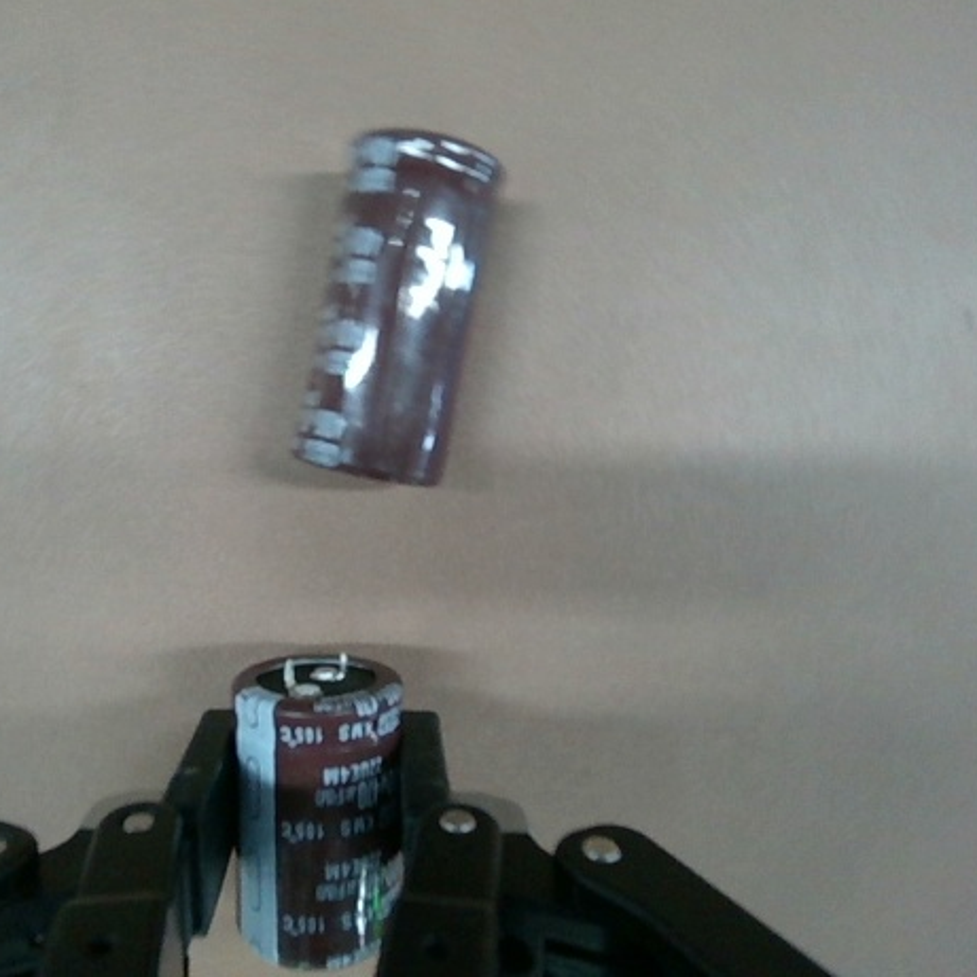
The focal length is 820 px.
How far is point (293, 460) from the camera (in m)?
0.174
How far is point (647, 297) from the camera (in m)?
0.173
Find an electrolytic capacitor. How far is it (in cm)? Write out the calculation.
Position in the image: (420, 187)
Endpoints: (365, 475), (433, 134)
Apparent size = sqrt((433 - 365)**2 + (475 - 134)**2) = 348 px
True size ~ 6.1 cm
Distance from the camera = focal length * true size / apparent size = 820 * 6.1 / 348 = 14.4 cm
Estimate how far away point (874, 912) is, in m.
0.183
